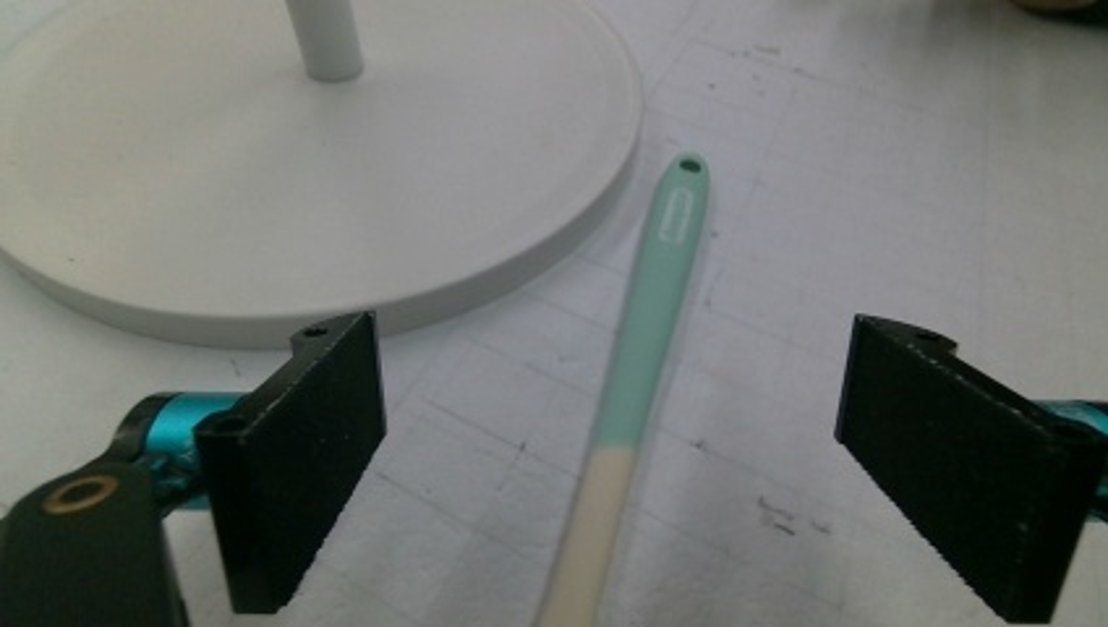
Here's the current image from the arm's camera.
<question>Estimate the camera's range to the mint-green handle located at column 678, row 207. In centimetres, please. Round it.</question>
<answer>17</answer>
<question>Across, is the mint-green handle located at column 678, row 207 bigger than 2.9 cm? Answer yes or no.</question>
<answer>No.</answer>
